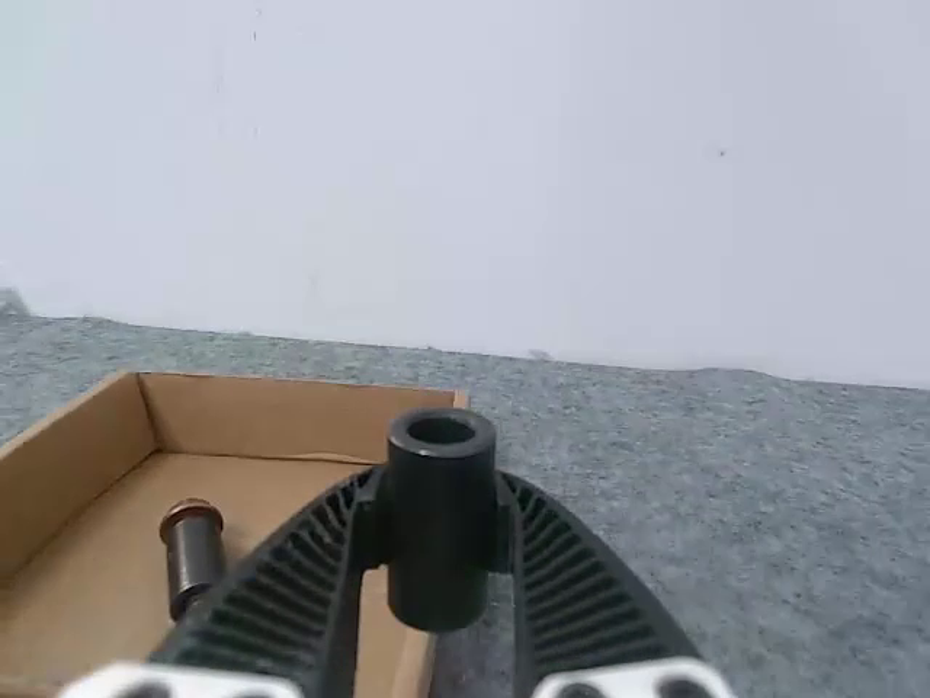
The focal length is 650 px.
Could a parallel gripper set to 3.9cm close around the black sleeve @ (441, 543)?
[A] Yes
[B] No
[A]
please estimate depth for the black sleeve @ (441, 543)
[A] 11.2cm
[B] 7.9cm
[A]
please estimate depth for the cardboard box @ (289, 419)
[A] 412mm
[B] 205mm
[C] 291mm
[C]
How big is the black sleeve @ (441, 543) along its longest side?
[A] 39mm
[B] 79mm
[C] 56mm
[A]
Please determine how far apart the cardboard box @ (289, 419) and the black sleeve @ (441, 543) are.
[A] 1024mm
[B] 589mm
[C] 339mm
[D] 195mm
[D]
